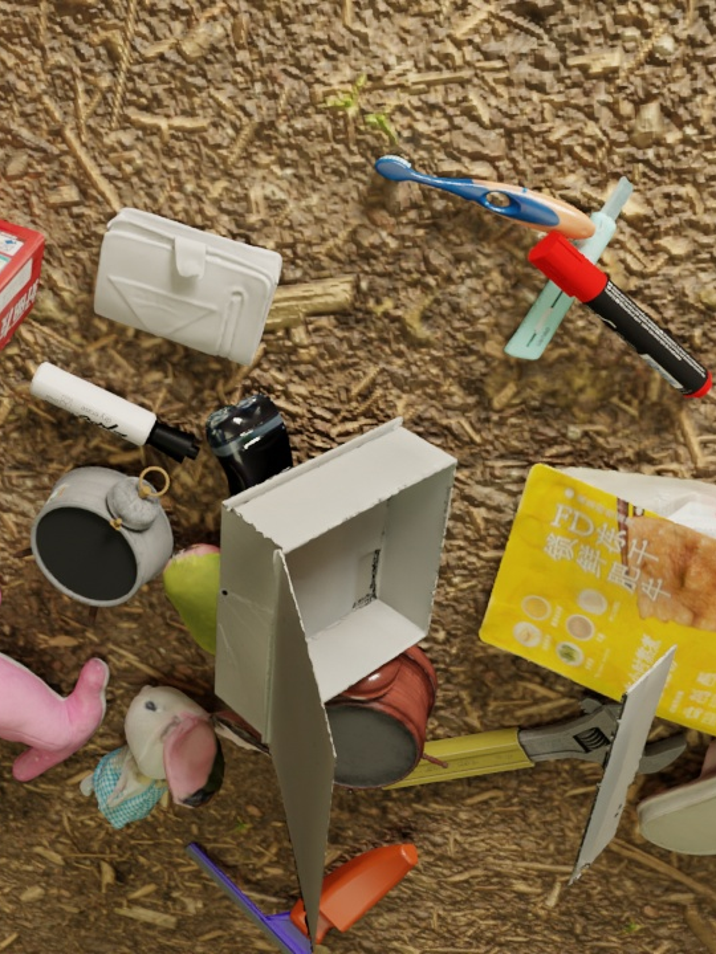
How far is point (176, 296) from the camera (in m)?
0.771
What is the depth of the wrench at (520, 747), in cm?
97.1
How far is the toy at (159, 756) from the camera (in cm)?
101.8
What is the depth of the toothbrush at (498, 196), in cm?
71.7
